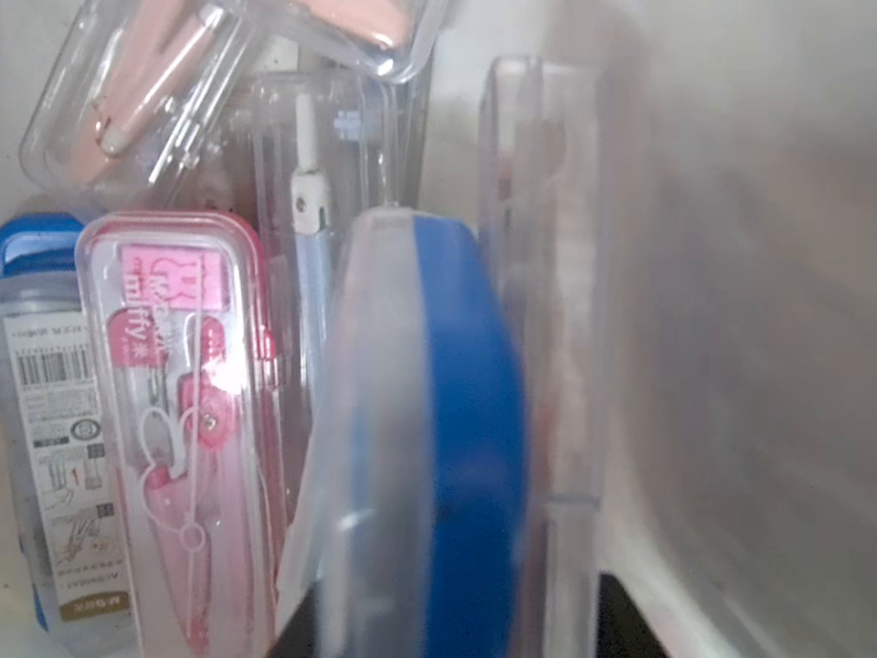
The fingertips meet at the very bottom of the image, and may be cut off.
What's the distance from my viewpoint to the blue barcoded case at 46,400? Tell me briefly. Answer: Looks like 0.181 metres.
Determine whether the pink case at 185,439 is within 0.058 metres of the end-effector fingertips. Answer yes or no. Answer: No
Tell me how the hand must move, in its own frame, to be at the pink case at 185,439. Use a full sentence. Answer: Move the gripper 0.076 metres to the left, 0.029 metres down and 0.074 metres forward.
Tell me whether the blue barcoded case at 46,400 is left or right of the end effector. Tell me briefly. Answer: The answer is left.
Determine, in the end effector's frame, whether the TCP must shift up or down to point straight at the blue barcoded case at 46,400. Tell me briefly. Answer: Go down.
